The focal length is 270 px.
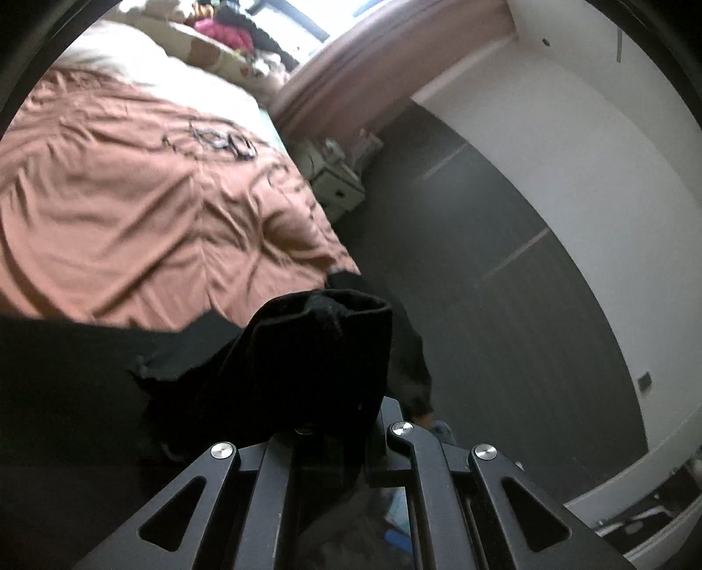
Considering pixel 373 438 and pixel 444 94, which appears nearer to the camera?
pixel 373 438

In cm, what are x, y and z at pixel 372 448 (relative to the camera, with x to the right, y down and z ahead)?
(0.6, 4.4, 7.2)

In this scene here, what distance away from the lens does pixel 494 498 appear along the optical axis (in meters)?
0.043

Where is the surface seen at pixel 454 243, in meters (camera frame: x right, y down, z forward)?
(0.512, -0.294, 1.269)

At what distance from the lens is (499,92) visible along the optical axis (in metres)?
1.078

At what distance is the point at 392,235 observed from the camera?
1.459m

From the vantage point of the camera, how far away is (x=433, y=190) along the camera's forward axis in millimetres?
1332

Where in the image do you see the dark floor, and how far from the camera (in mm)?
(505, 285), 1130 mm

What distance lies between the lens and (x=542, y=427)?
96.5 centimetres

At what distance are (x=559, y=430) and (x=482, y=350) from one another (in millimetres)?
610

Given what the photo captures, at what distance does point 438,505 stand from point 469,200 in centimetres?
143.4

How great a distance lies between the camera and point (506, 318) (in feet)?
3.675

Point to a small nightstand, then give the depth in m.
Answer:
(338, 184), 1.431 m

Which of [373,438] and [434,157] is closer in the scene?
[373,438]

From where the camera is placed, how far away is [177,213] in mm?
363

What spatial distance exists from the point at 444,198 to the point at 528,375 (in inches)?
39.21

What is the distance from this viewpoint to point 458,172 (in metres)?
1.257

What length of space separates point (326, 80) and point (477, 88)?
0.943 metres

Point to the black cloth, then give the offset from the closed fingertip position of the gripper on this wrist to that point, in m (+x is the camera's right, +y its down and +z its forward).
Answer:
(316, 351), offset (-0.010, -0.022, -0.060)

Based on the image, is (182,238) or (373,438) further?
(182,238)
